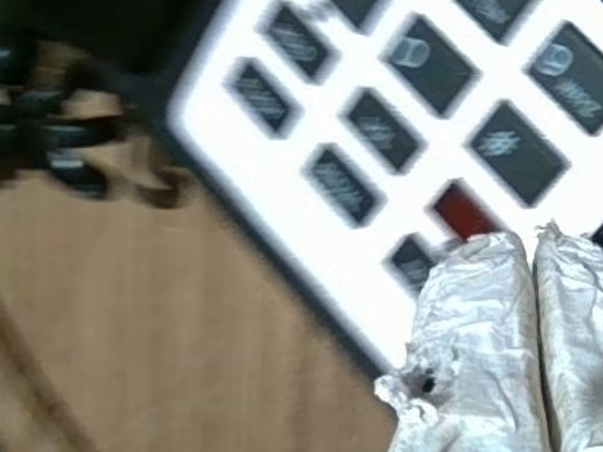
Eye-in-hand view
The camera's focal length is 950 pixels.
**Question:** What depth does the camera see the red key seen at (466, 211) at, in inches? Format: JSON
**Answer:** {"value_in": 6.0}

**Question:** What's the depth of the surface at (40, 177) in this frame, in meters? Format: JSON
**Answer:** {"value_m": 0.253}

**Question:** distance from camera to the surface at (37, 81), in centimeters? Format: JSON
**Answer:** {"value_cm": 21.0}

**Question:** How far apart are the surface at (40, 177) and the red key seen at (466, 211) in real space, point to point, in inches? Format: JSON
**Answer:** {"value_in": 5.4}

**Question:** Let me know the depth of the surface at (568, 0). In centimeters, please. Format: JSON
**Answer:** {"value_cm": 13.8}

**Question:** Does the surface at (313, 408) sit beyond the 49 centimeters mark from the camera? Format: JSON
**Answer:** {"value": false}

